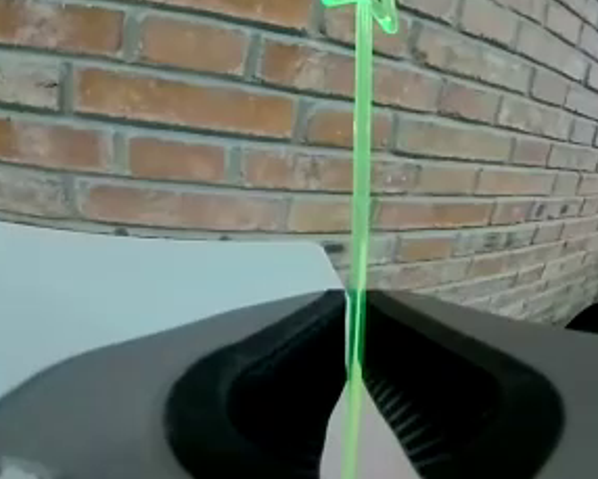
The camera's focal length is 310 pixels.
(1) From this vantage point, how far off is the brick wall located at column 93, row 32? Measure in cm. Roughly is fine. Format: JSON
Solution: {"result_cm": 23}
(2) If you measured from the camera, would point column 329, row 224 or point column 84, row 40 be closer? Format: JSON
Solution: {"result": "point column 84, row 40"}
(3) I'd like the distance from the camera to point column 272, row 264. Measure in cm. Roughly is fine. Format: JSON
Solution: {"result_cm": 37}
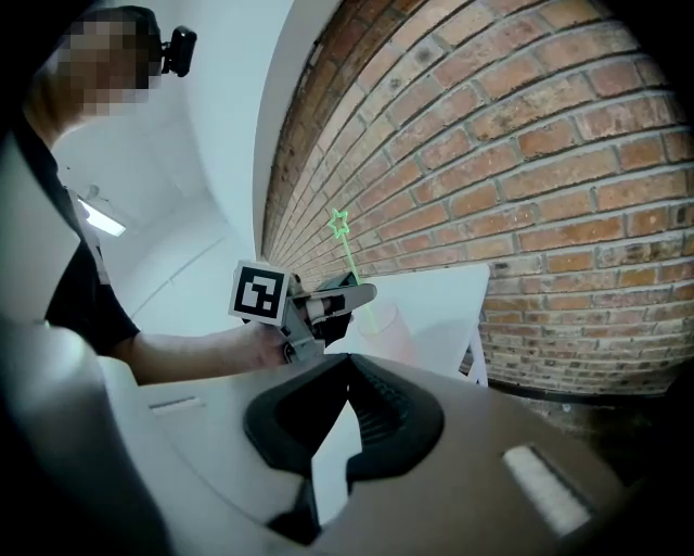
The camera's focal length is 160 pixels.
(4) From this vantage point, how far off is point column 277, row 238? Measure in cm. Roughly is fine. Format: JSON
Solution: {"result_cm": 141}
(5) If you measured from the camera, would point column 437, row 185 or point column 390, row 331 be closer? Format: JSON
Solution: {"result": "point column 390, row 331"}
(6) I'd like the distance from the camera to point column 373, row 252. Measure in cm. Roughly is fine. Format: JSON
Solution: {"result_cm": 62}
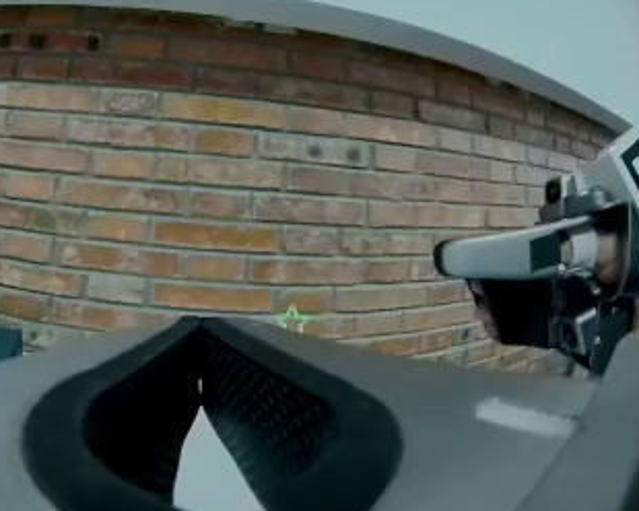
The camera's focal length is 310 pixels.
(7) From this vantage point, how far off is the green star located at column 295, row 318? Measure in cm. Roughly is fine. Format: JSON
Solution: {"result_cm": 65}
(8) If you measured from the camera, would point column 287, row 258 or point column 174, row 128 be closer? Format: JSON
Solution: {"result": "point column 174, row 128"}
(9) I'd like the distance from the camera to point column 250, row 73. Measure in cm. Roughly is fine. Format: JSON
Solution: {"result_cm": 51}
